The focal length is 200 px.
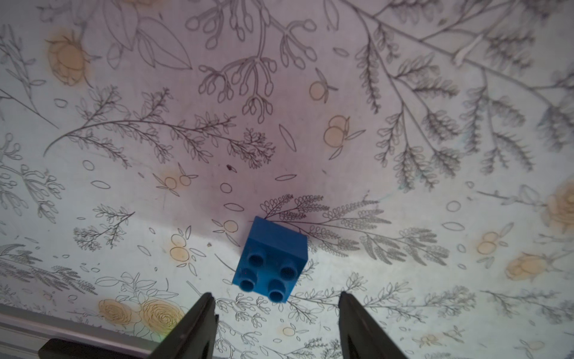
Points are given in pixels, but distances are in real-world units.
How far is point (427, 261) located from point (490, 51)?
0.292 feet

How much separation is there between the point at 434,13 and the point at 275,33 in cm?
5.5

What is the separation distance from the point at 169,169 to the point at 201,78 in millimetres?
45

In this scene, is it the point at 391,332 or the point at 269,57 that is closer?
the point at 269,57

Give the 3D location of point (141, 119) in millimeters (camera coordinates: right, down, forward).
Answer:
(-64, -29, 93)

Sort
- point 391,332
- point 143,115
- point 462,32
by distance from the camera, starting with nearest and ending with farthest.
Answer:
point 462,32 → point 143,115 → point 391,332

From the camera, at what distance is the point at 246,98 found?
85 mm

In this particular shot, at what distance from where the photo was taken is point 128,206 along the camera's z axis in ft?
0.368

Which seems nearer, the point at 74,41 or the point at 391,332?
the point at 74,41

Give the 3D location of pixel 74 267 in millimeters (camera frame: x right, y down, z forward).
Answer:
(-140, 52, 136)

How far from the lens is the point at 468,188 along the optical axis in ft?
0.293

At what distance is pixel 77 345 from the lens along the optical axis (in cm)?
17.3

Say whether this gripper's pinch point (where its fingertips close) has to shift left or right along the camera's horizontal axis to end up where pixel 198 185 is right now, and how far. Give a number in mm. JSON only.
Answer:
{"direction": "left", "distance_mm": 41}

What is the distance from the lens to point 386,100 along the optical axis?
8.0 cm

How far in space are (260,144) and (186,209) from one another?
54mm

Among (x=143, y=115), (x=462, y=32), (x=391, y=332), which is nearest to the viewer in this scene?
(x=462, y=32)

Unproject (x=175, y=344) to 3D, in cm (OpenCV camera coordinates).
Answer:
(-3.3, 4.6, 6.3)

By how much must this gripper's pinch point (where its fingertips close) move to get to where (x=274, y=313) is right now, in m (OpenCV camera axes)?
(-0.003, 0.028, 0.037)

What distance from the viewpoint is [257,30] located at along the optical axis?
0.076 meters

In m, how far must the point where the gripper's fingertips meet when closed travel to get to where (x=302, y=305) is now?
0.040

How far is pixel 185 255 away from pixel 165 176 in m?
0.047

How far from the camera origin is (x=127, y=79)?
0.284 feet

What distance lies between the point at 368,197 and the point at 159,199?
0.108 meters

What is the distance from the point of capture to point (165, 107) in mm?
90

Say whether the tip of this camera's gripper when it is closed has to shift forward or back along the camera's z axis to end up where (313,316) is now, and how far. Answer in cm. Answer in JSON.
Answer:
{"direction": "forward", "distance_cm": 3.4}

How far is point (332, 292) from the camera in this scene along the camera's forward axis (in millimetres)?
120
